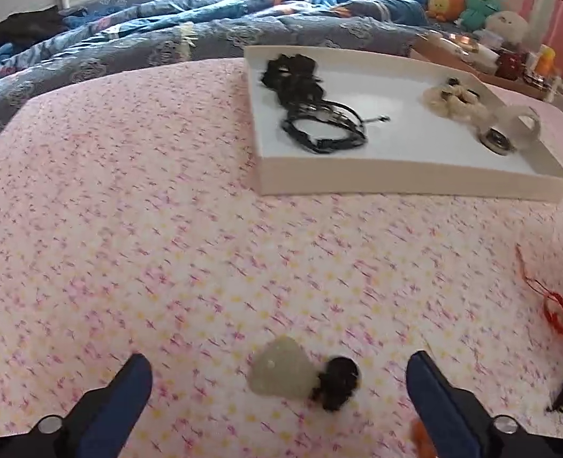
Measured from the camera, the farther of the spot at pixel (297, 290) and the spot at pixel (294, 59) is the spot at pixel (294, 59).
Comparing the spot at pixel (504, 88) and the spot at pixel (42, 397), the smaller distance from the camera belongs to the spot at pixel (42, 397).
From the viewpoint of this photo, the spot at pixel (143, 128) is 29 centimeters away.
